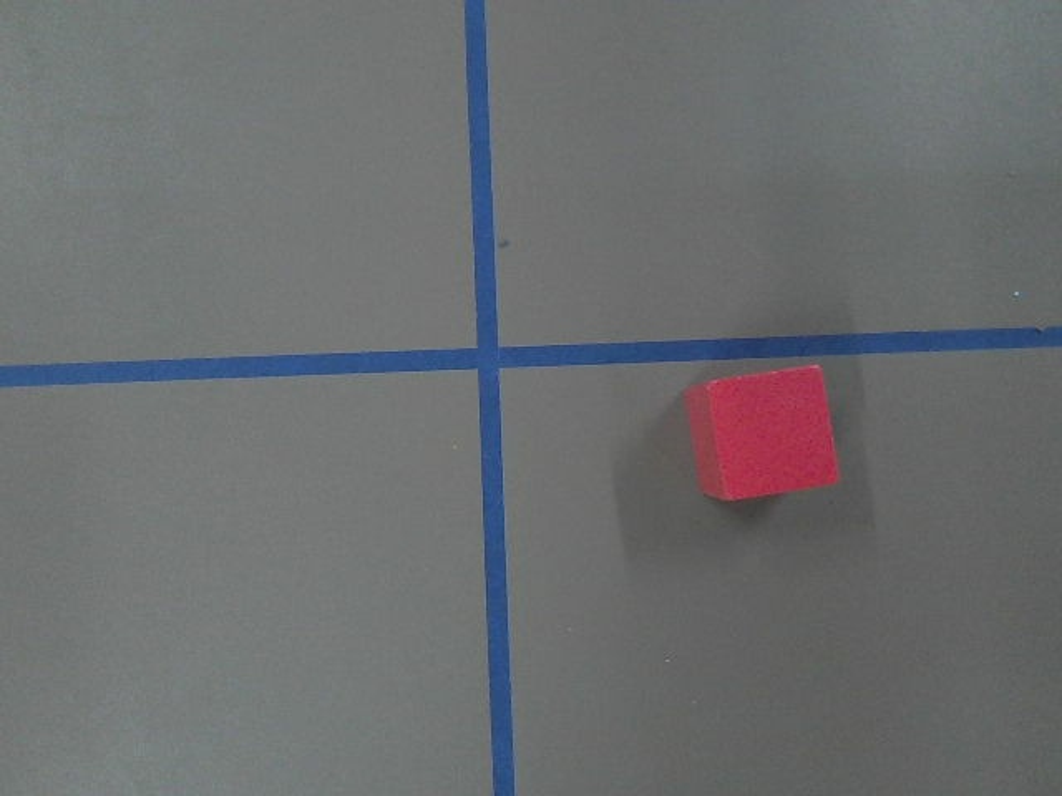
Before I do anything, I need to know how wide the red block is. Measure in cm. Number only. 6.0
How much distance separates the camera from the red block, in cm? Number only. 32.2
